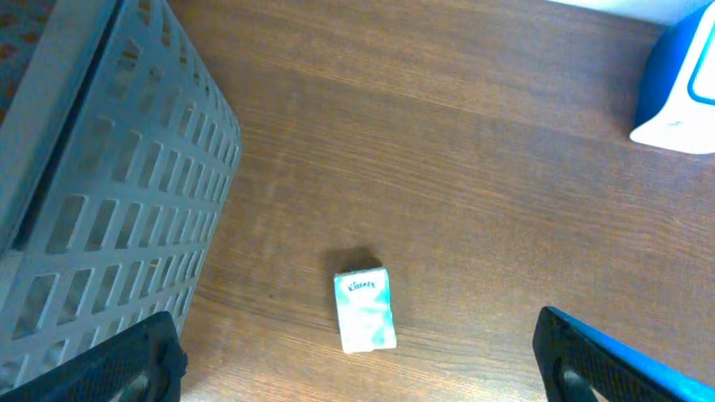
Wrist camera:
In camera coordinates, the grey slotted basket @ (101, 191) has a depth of 0.178m.
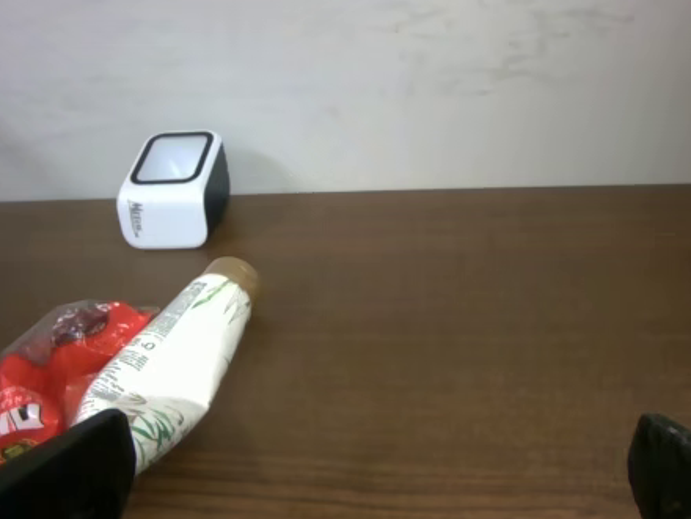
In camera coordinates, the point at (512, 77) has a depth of 0.548m.
